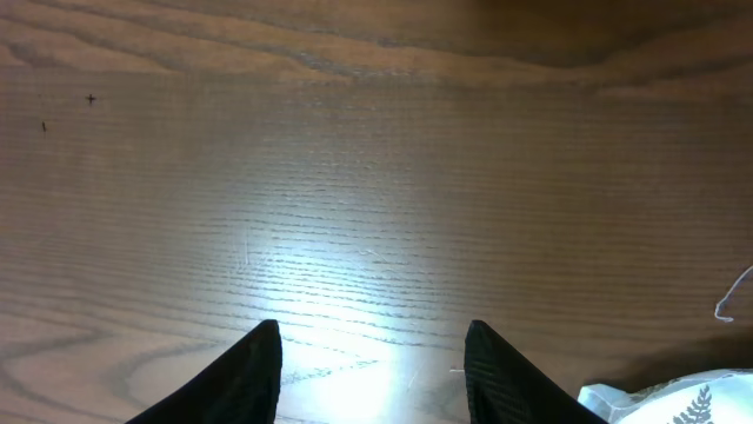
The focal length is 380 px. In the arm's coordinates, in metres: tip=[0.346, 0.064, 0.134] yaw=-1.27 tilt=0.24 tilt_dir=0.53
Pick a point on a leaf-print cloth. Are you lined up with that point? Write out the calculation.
Leaf-print cloth: at (707, 398)
Spot straight below the gripper: (387, 221)
Gap right in the image: about 0.193 m
Gap up in the image: about -0.103 m
Image right, in the arm's axes = (cos(yaw), sin(yaw)) = (cos(-1.27), sin(-1.27)) = (0.296, -0.955)
Image up, in the arm's axes = (-sin(yaw), cos(yaw)) = (0.955, 0.296)
Move = gap right * image right + gap up * image up = 0.193 * (0.296, -0.955) + (-0.103) * (0.955, 0.296) = (-0.041, -0.215) m
Goal = tip + move = (0.346, 0.064) + (-0.041, -0.215) = (0.305, -0.151) m
Length of the move = sqrt((-0.041)^2 + (-0.215)^2) = 0.219 m
Lined up (within 0.02 m)? 0.219 >= 0.02, so no
